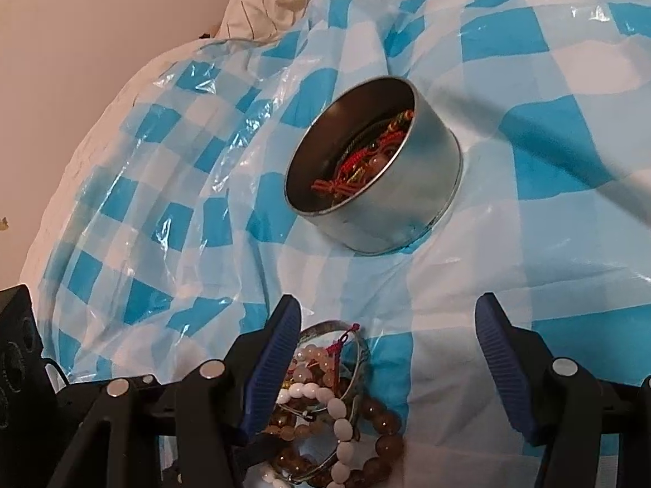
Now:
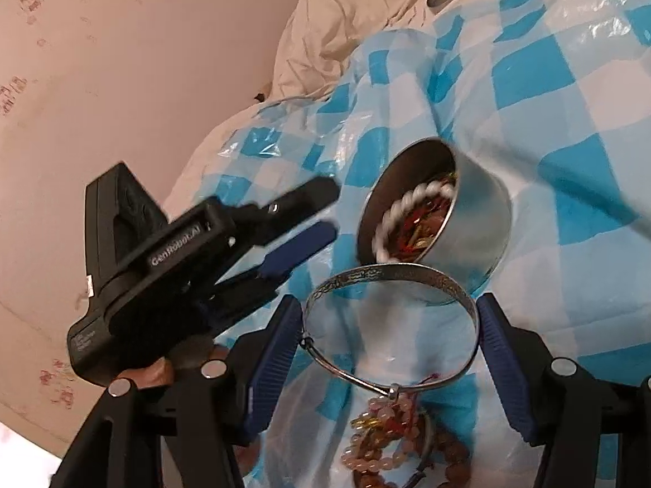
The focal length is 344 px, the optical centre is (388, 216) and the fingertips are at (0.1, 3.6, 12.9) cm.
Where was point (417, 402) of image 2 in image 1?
[340, 362]
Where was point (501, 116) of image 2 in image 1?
[465, 69]
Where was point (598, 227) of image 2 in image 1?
[561, 187]
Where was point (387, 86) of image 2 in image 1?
[345, 30]
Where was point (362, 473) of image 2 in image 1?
[274, 442]
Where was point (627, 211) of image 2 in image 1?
[598, 172]
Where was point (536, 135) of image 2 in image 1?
[502, 91]
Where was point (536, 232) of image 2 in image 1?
[490, 186]
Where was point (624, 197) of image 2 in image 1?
[599, 155]
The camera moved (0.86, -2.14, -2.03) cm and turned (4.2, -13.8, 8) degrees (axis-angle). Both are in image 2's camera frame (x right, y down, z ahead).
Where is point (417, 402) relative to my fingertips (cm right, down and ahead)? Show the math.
Same point in image 1: (340, 362)
Lens distortion: too large to triangulate
Estimated depth ~ 17.4 cm
Right of the camera ~ 1.6 cm
Down from the camera ~ 10.5 cm
From the fingertips = (right, down, depth) - fingertips = (1.6, 10.5, 17.4) - (0.1, 3.6, 12.9) = (1.5, 6.9, 4.5) cm
Between the fingers? no
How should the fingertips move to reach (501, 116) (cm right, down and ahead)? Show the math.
Same point in image 1: (465, 69)
Lens distortion: too large to triangulate
Estimated depth ~ 20.3 cm
Right of the camera ~ 7.2 cm
Down from the camera ~ -6.3 cm
From the fingertips = (right, down, depth) - fingertips = (7.2, -6.3, 20.3) - (0.1, 3.6, 12.9) = (7.1, -9.9, 7.4) cm
Between the fingers? no
